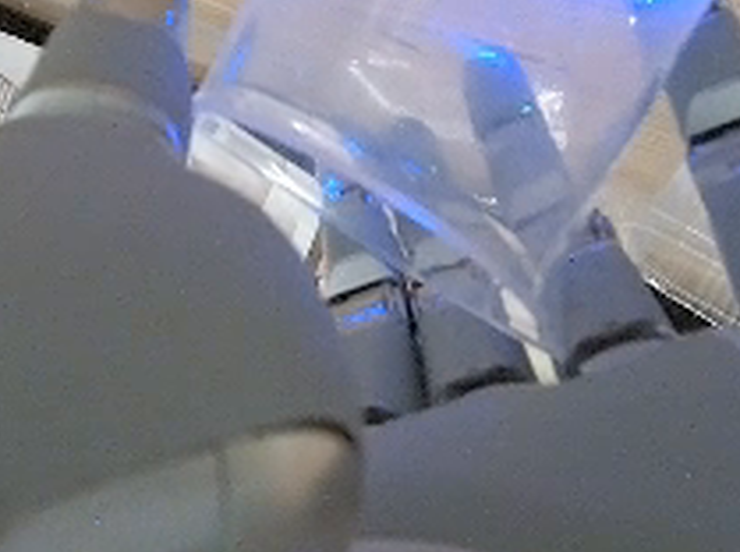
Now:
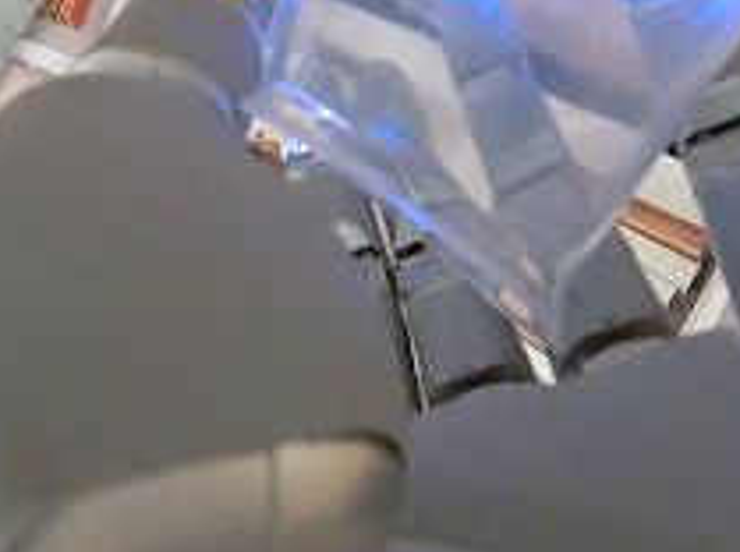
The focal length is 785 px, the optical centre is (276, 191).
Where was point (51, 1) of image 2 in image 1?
out of view
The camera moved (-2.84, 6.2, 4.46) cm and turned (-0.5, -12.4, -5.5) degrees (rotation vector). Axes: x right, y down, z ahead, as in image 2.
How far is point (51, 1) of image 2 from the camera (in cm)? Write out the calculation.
Same point in image 1: out of view, so can't triangulate
Estimated depth ≈ 92.3 cm
